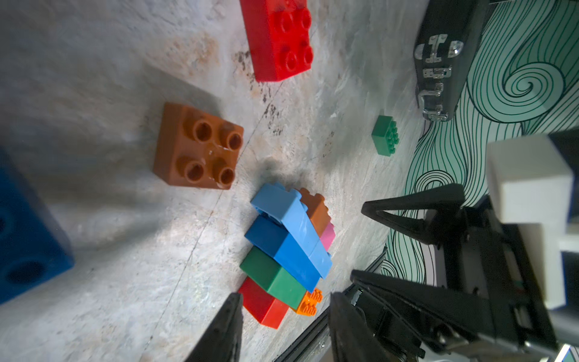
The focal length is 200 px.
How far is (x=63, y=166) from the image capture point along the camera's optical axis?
74 millimetres

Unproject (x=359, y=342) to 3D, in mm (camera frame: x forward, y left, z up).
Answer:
(64, -23, -47)

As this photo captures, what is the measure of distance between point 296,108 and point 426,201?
0.140 m

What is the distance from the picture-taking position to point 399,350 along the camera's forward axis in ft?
1.210

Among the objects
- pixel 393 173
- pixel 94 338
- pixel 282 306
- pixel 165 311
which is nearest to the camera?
pixel 94 338

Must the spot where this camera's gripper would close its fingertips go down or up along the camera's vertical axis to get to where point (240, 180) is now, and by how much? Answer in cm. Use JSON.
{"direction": "up", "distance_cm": 5.3}

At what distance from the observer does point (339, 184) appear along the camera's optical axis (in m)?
0.267

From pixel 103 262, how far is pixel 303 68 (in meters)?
0.142

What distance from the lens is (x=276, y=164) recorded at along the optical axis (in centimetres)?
16.3

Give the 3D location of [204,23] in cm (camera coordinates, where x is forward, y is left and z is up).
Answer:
(9.6, 3.9, 7.2)

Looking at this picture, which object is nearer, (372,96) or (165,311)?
(165,311)

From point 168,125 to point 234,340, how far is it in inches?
3.45

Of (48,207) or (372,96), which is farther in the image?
(372,96)

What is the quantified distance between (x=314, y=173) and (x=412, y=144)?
494 mm

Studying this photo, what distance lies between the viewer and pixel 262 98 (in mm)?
134

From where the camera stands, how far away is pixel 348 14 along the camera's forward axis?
0.590ft

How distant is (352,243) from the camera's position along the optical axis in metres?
0.385

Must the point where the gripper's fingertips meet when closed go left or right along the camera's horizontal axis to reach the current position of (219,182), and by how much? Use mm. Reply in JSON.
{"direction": "left", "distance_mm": 32}

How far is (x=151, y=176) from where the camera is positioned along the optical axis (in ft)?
0.319

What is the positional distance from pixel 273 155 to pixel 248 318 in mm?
144

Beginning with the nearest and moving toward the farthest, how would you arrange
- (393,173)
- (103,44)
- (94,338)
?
(103,44), (94,338), (393,173)

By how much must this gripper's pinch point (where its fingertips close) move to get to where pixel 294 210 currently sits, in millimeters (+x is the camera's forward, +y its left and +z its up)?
(49, -6, 33)

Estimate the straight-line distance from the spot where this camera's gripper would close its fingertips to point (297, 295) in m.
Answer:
0.105

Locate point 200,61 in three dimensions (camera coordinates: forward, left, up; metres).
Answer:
(0.100, 0.042, 0.057)

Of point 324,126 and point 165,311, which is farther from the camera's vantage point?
point 324,126

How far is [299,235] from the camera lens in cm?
15.8

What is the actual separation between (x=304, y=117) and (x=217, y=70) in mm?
84
